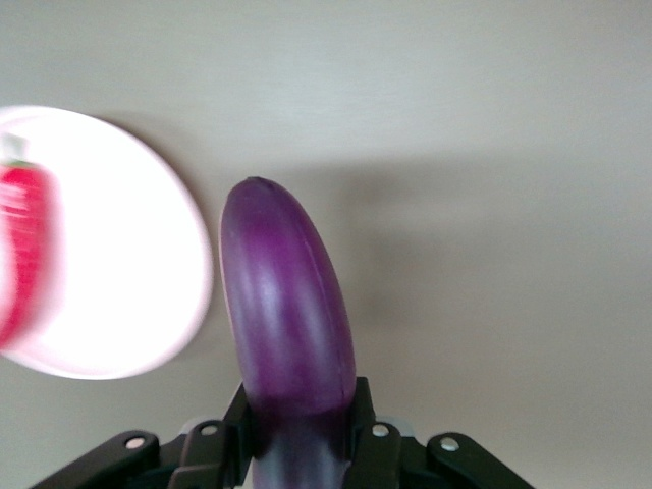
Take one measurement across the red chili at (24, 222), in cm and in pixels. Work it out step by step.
Real size ≈ 12.6 cm
Edge pixels: (24, 162), (24, 328)
Size in the image = 328 - 162 = 166 px
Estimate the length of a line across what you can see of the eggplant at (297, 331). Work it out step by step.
Real size ≈ 3.4 cm
Edge pixels: (236, 341), (348, 324)
Size in the image = sqrt((348 - 236)^2 + (341 - 324)^2) = 113 px
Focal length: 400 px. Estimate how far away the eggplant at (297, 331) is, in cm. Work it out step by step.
Depth = focal length * real size / size in the image = 400 * 3.4 / 113 = 12.0 cm
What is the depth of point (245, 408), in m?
0.13
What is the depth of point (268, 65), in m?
0.26
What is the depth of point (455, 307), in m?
0.29
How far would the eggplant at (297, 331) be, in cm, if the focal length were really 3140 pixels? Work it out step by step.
Depth = focal length * real size / size in the image = 3140 * 3.4 / 113 = 94.5 cm
